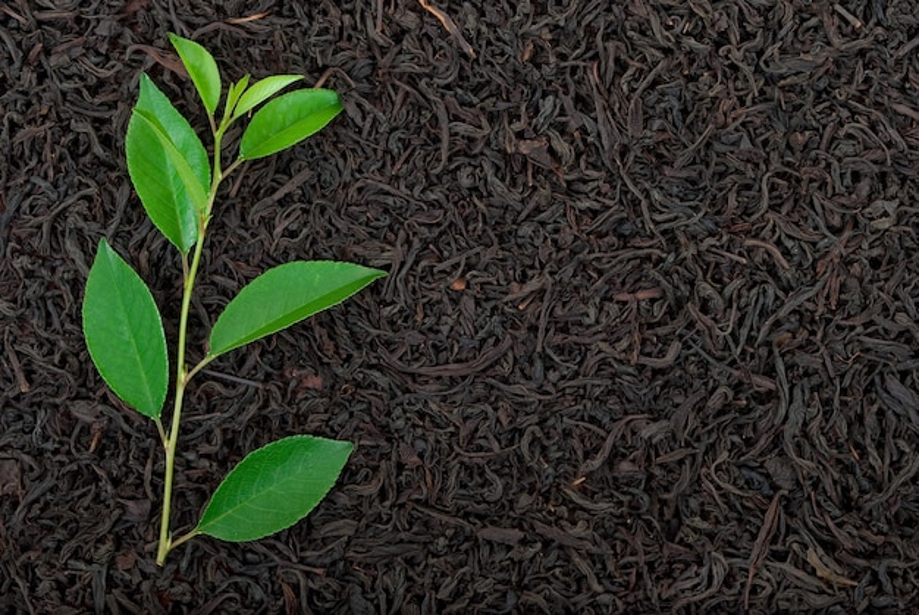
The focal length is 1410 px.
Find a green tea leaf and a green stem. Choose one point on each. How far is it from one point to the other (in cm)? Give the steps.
Green tea leaf: at (125, 333), depth ≈ 36.4 cm
Green stem: at (179, 354), depth ≈ 37.1 cm
Gap across the image ≈ 1.4 cm
Depth gap = 37.1 - 36.4 = 0.7 cm
Total distance = sqrt(gap across the image^2 + depth gap^2) = sqrt(1.4^2 + 0.7^2) = 1.6 cm
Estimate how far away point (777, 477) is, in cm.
37.8
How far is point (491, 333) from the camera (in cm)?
37.9
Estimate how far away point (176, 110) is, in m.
0.37
